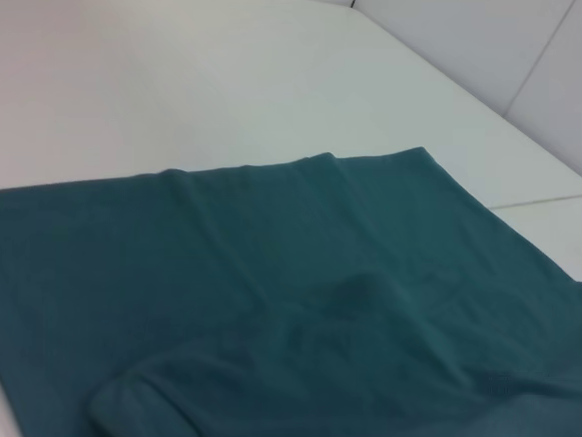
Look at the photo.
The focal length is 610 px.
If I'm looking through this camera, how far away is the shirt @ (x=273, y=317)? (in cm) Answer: Estimated at 42.0 centimeters.
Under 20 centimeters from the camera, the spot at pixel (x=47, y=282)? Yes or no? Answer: No
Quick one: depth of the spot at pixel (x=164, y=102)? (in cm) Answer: It's 61.4 centimeters away.
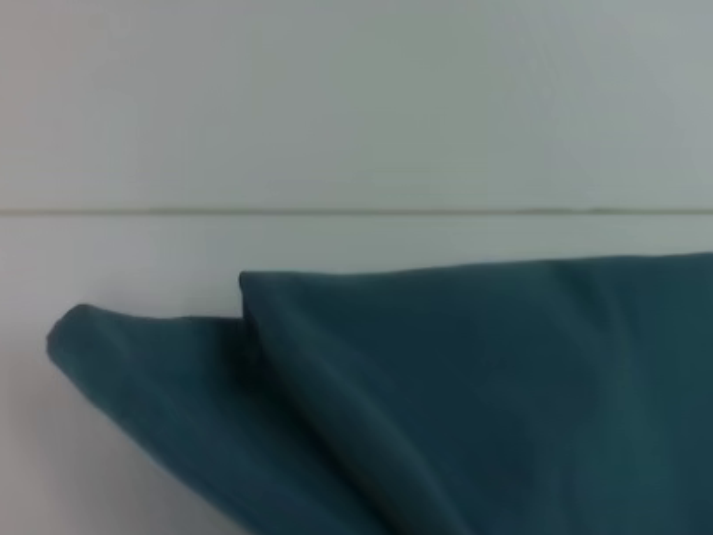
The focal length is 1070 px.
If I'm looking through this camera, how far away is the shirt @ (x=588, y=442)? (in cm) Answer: Estimated at 33.0 centimeters.
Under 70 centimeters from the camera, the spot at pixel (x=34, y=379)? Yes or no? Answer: Yes
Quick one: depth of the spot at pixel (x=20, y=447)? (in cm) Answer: It's 26.7 centimeters away.
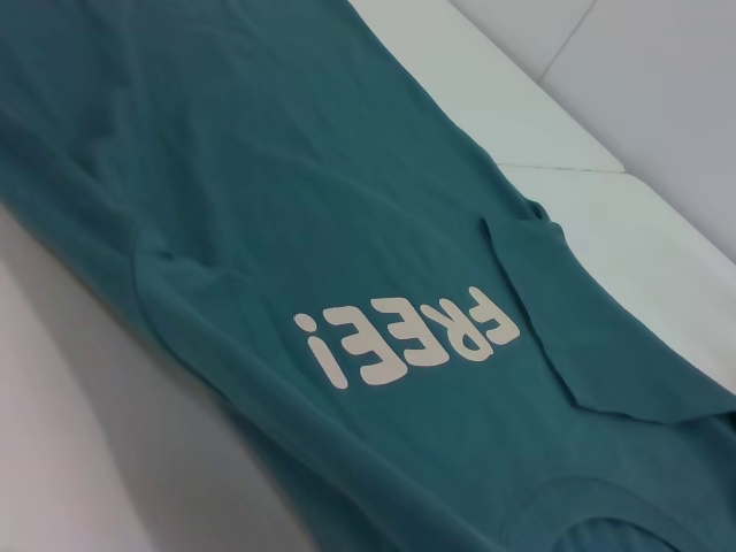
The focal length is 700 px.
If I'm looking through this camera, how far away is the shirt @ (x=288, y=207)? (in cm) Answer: Estimated at 45.3 centimeters.
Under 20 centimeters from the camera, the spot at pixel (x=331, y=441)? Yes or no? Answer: No
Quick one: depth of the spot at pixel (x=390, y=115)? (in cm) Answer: It's 64.9 centimeters away.
